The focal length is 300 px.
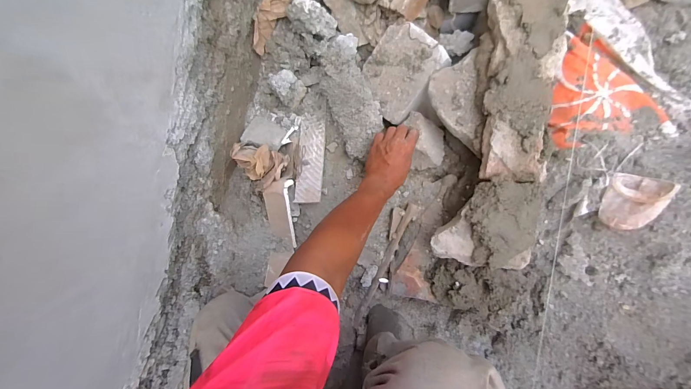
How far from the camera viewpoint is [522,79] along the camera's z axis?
0.483 m

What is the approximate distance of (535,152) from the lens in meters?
0.479

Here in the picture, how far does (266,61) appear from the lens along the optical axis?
66.5 cm

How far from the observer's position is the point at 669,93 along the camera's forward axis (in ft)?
1.671

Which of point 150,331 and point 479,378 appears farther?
point 150,331

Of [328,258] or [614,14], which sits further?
[614,14]

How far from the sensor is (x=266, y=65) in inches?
26.22

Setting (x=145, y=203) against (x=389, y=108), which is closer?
(x=145, y=203)

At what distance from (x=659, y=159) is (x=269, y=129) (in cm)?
70.5

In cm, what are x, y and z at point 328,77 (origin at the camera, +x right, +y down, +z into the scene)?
(-3.3, -22.2, 57.0)

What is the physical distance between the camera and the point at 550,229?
1.783 ft

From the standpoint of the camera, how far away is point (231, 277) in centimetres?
63.4

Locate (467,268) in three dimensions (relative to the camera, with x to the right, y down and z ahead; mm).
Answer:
(223, 135, 550)

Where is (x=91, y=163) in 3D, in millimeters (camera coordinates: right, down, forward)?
(-295, -36, 348)

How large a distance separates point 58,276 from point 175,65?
0.306 metres

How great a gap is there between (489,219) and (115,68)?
0.553 metres

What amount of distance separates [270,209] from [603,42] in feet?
2.254

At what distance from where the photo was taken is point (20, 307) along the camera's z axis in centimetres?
30.2

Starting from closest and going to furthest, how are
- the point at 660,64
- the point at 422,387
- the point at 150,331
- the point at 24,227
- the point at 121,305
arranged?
1. the point at 422,387
2. the point at 24,227
3. the point at 121,305
4. the point at 150,331
5. the point at 660,64

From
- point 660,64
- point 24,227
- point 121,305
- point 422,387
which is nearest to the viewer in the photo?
point 422,387

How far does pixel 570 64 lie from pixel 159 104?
26.99 inches

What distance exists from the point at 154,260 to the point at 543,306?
0.662 m

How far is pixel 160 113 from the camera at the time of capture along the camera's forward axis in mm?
428
